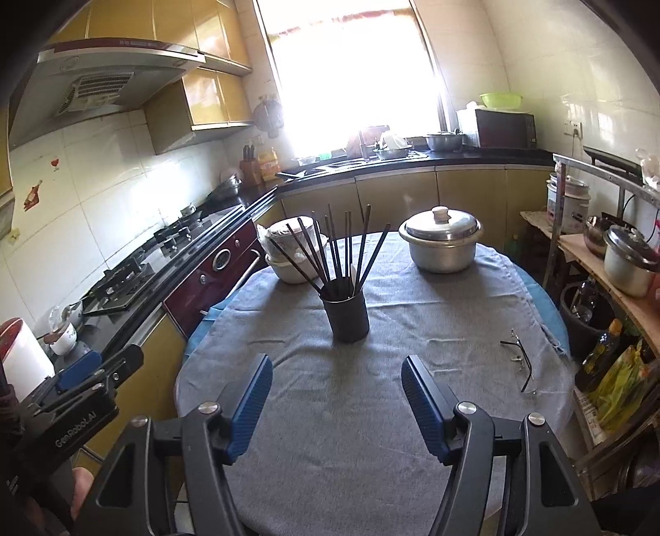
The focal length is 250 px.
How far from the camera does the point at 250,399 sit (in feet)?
0.30

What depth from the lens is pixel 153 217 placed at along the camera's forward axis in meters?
1.05

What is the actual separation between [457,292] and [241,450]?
1.784 ft

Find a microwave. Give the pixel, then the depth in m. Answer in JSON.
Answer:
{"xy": [503, 130], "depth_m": 1.011}

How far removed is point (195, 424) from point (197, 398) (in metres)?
0.47

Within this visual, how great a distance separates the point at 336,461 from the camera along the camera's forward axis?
0.959 ft

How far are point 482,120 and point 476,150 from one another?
205 mm

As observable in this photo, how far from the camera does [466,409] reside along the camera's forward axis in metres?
0.07

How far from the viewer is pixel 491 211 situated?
3.783 feet

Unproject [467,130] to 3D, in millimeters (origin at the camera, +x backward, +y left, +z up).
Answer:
(-1205, -839, 1013)

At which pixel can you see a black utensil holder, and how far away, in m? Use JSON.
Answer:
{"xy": [345, 318], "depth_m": 0.446}

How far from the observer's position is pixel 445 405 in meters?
0.08

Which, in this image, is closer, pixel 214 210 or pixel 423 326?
pixel 423 326

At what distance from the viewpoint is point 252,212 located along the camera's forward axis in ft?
3.39

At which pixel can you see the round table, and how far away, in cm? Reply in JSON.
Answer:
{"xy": [474, 330], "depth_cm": 42.0}

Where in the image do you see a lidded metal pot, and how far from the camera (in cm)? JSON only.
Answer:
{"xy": [441, 241], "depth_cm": 51.4}

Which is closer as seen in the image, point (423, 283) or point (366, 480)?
point (366, 480)

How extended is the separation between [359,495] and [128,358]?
0.983 ft

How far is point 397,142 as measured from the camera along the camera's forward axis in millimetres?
1268

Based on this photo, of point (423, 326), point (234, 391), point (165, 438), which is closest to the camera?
point (165, 438)

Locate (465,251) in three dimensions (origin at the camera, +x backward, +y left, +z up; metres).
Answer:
(-0.530, -0.304, 0.090)
